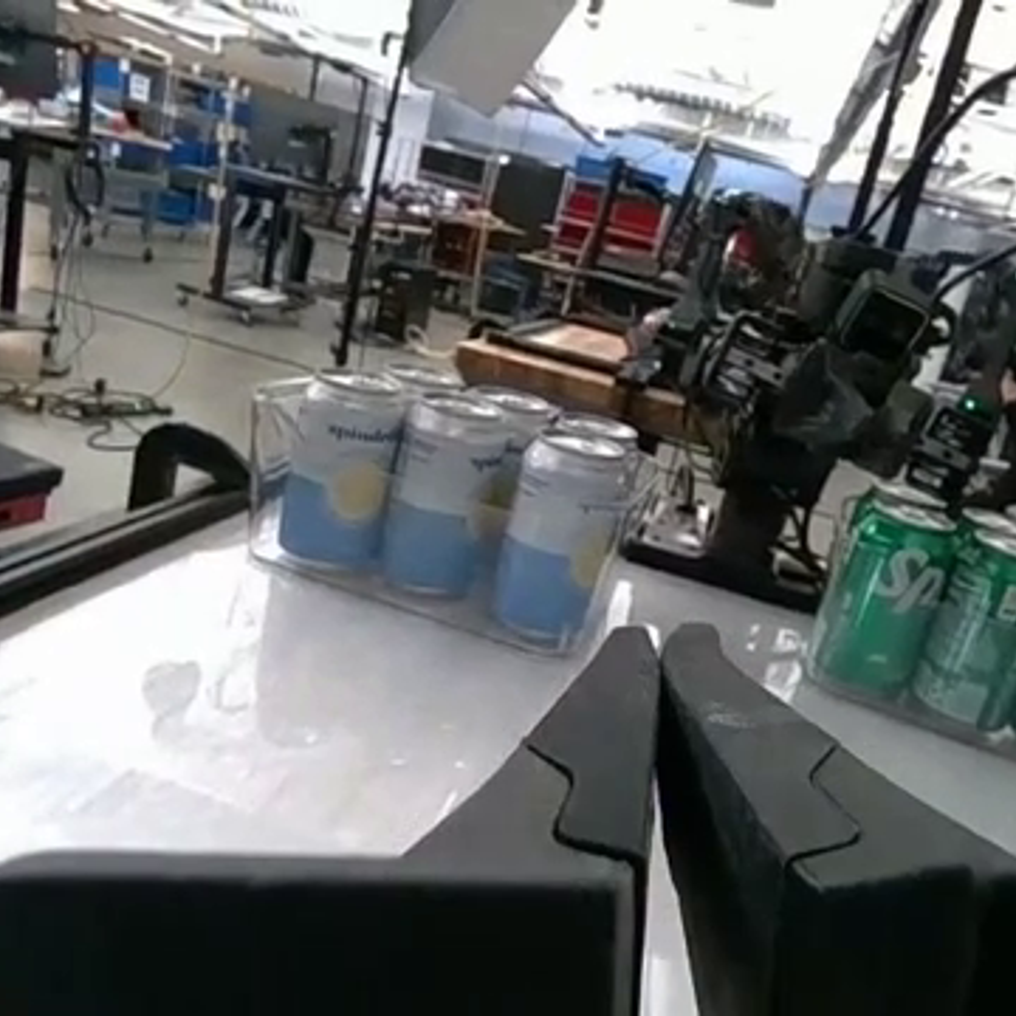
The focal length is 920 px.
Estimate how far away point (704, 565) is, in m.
0.757
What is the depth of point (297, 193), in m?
4.989
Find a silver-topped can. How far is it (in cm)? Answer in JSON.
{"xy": [354, 407], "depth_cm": 57.0}
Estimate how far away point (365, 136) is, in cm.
493.9
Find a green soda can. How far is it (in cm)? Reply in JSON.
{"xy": [1000, 605], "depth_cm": 56.6}
